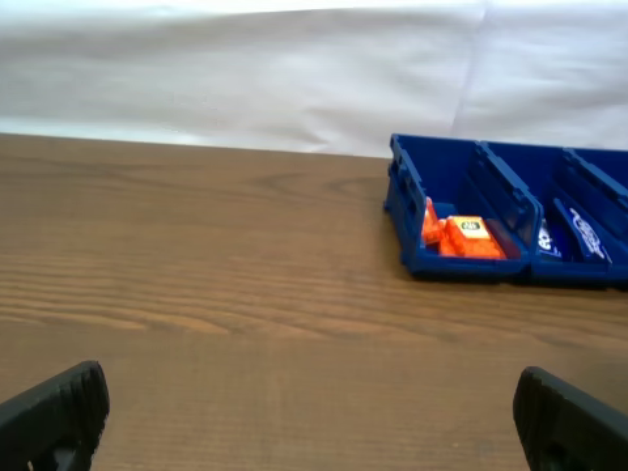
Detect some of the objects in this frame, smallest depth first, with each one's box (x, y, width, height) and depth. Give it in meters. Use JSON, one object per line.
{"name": "blue snack package", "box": [553, 198, 59, 66], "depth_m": 0.376}
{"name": "orange snack package", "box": [440, 216, 66, 43], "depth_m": 0.391}
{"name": "blue snack package", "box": [538, 218, 25, 44], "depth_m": 0.399}
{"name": "orange snack package", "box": [438, 218, 24, 38], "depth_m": 0.399}
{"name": "orange snack package", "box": [421, 198, 23, 47], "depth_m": 0.406}

